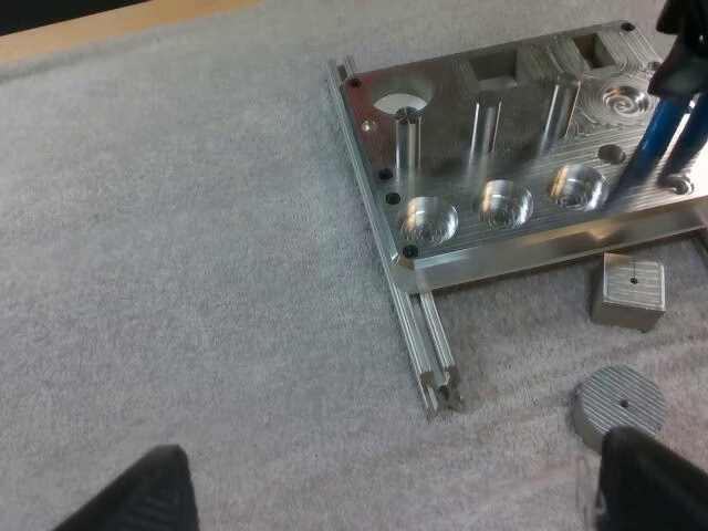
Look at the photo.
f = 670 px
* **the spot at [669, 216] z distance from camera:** 45.4 centimeters
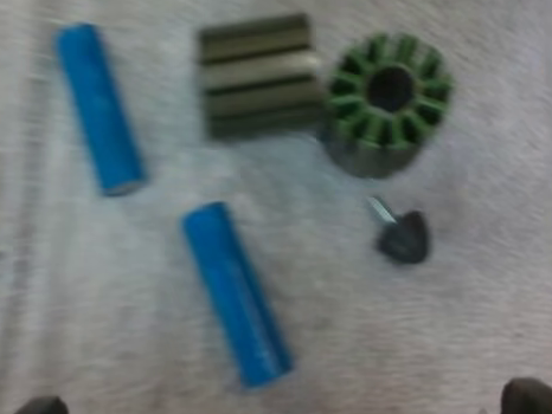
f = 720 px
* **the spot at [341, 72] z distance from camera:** 23.8 centimeters
